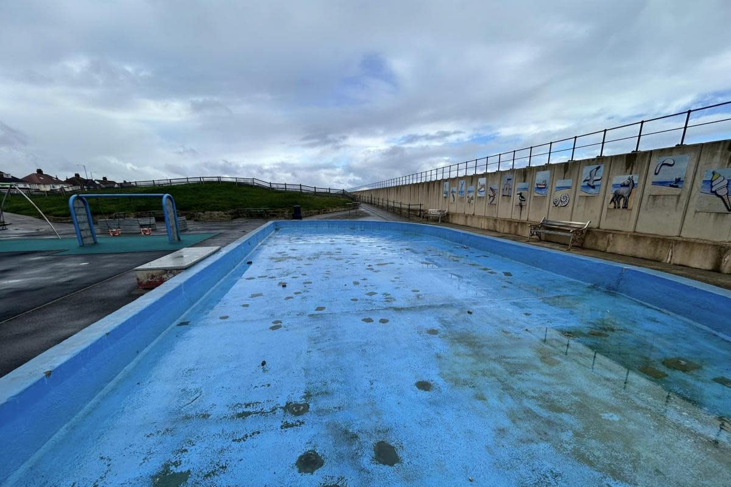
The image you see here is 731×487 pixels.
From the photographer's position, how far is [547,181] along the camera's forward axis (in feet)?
37.4

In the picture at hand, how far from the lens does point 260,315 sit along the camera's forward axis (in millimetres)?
4559

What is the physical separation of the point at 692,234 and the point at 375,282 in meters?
8.62

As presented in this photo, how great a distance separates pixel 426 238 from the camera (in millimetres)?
13883

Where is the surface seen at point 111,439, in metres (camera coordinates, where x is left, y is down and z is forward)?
(2.14, 1.65, 2.21)

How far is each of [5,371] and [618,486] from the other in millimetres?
5681

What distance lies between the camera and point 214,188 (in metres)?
34.5

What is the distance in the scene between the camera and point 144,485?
72.9 inches

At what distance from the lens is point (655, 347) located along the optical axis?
372 centimetres

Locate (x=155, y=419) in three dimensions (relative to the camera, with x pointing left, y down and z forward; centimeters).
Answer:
(193, 162, 241)

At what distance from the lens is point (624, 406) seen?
2582 millimetres

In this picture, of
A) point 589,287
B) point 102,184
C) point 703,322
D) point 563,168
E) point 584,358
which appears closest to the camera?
point 584,358

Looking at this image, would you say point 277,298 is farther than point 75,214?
No

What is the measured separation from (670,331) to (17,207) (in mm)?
47909

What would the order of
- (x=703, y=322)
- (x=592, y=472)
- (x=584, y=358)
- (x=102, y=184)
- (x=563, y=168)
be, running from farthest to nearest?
(x=102, y=184)
(x=563, y=168)
(x=703, y=322)
(x=584, y=358)
(x=592, y=472)

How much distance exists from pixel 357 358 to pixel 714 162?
403 inches

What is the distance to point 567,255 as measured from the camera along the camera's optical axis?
24.3ft

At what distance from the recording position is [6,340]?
11.3ft

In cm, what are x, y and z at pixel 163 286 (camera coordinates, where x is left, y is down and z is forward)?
(343, 73, 446)

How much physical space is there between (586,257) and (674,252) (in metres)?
2.55

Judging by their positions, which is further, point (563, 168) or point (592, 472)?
point (563, 168)

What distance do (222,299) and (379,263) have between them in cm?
454
